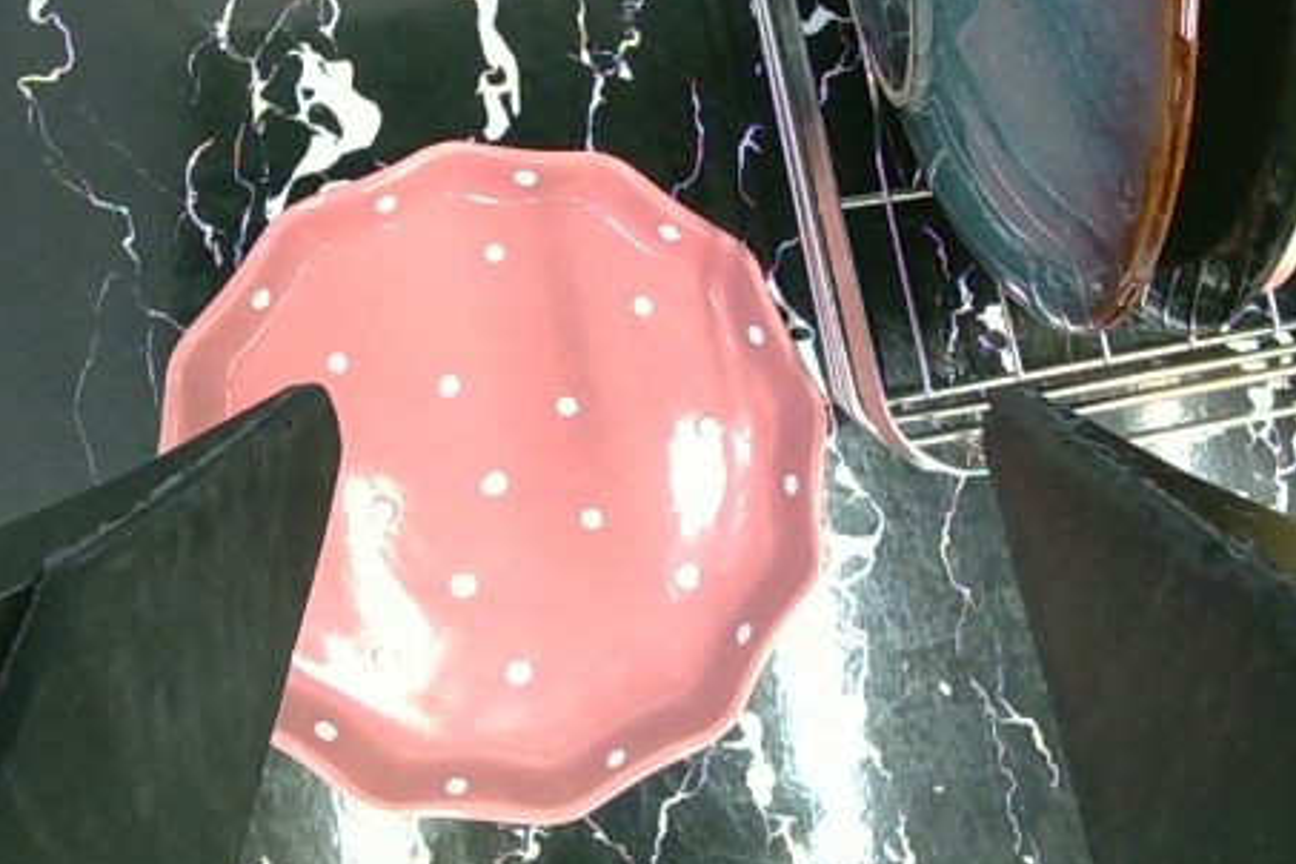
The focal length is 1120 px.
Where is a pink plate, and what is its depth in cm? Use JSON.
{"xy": [570, 559], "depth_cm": 33.6}
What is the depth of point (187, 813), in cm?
10.2
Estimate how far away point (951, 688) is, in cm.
35.3
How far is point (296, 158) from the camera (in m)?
0.35
